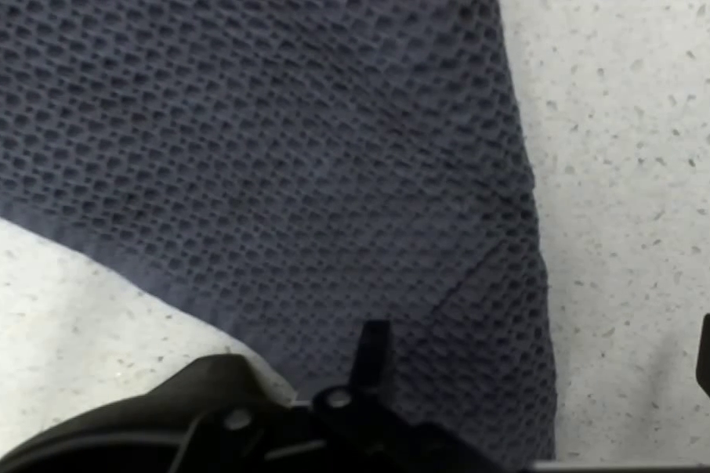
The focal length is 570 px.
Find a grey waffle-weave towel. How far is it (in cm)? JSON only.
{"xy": [261, 146], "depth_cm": 15.5}
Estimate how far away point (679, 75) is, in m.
0.159
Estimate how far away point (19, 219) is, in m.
0.171
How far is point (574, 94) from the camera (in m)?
0.162
